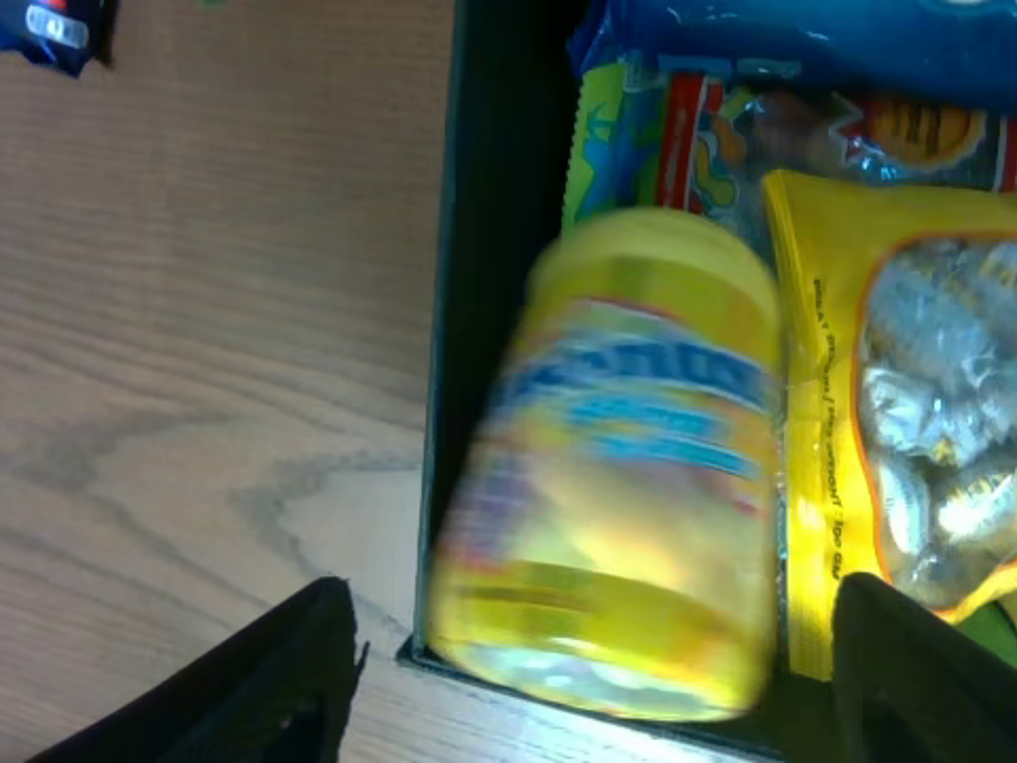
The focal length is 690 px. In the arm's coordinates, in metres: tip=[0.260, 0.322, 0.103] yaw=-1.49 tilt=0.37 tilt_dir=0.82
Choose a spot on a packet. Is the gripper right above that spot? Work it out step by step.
Packet: at (56, 30)
Going straight down, the gripper lands at: (614, 572)
Offset right in the picture ≈ -0.197 m
Offset up in the picture ≈ 0.123 m
Picture right, in the arm's axes = (cos(yaw), sin(yaw)) = (cos(-1.49), sin(-1.49)) = (0.081, -0.997)
Picture up, in the arm's axes = (-sin(yaw), cos(yaw)) = (0.997, 0.081)
Move = offset right × picture right + offset up × picture up = -0.197 × (0.081, -0.997) + 0.123 × (0.997, 0.081) = (0.107, 0.206) m
Target = tip + move = (0.260, 0.322) + (0.107, 0.206) = (0.367, 0.528) m
Distance to move = √(0.107² + 0.206²) = 0.232 m
Lined up (within 0.02 m)? 0.232 ≥ 0.02, so no
